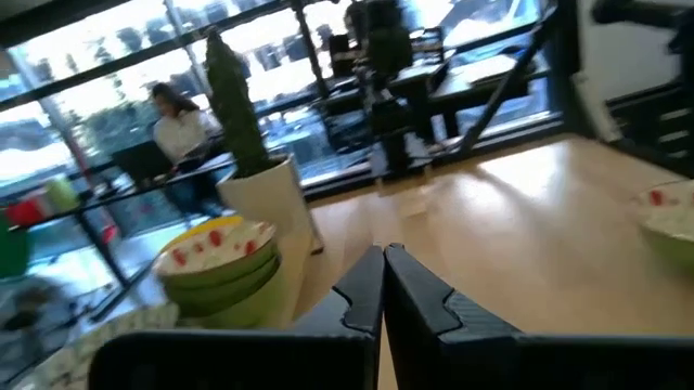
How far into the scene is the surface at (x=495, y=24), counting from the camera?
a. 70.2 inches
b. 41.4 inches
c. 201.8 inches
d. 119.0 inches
d
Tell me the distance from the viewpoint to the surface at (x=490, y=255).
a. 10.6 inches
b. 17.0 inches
b
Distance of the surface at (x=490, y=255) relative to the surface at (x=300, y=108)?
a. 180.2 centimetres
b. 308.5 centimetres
b
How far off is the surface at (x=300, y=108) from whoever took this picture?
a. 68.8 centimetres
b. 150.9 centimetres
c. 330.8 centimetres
c
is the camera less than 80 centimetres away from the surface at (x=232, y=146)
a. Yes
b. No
a
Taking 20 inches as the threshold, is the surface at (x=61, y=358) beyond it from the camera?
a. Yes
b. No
b
